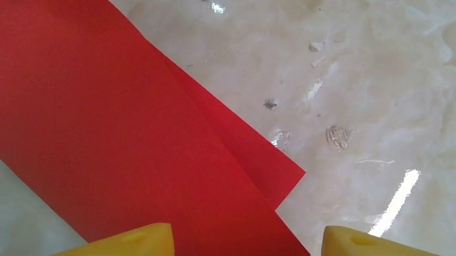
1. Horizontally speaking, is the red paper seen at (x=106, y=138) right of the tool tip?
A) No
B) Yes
A)
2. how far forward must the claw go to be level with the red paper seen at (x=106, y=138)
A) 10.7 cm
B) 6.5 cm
B)
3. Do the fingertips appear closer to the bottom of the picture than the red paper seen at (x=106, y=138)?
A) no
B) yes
B)
